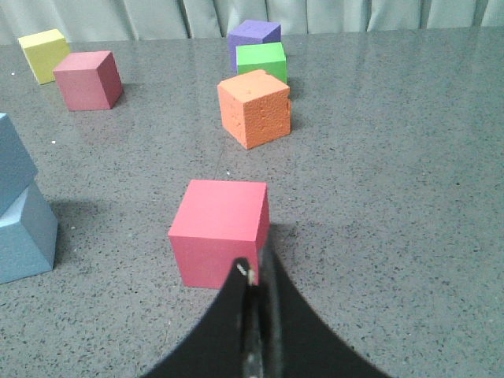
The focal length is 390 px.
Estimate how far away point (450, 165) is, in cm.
39.3
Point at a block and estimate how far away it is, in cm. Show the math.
Location: (221, 222)
Edge pixels: (216, 288), (220, 181)
Apparent span = √((220 − 216)² + (288 − 181)²) = 107 px
True span ≈ 8.2 cm
Distance from the camera = focal length × true span ÷ apparent span = 390 × 8.2 ÷ 107 = 29.9 cm
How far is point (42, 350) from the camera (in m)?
0.275
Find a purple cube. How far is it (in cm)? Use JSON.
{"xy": [253, 31], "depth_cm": 56.6}
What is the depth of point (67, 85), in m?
0.521
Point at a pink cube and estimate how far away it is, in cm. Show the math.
Location: (88, 79)
Edge pixels: (56, 82), (119, 79)
Apparent span = √((119 − 56)² + (82 − 79)²) = 63 px
True span ≈ 8.3 cm
Distance from the camera = focal length × true span ÷ apparent span = 390 × 8.3 ÷ 63 = 51.4 cm
